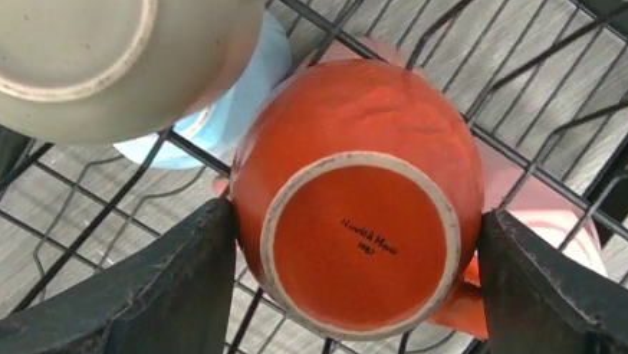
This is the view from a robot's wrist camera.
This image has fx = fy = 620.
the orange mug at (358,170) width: 53 millimeters
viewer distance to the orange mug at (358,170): 122 millimeters
